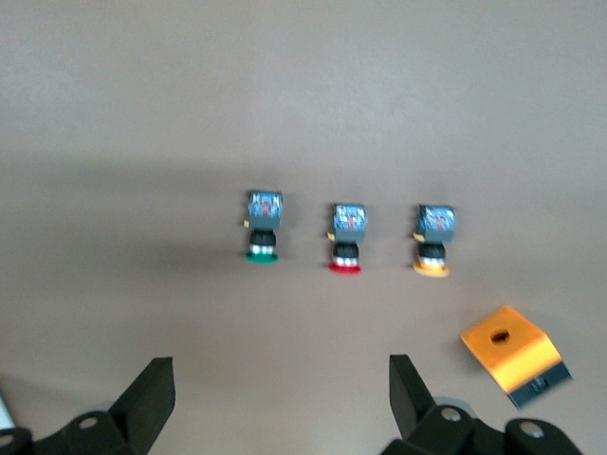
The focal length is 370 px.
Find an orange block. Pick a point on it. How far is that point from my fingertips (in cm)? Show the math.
Where the fingertips would meet: pixel (281, 362), depth ≈ 16.4 cm
Orange block: pixel (515, 353), depth ≈ 39.3 cm
Forward = object depth - fingertip depth = 39.3 - 16.4 = 22.9 cm
Right of the fingertips ≈ 23.8 cm
Down from the fingertips ≈ 7.5 cm
Distance = √(forward² + right² + down²) = √(22.9² + 23.8² + 7.5²) = 33.9 cm
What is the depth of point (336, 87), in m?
0.38
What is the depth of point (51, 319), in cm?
43.3
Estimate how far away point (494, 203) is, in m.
0.42
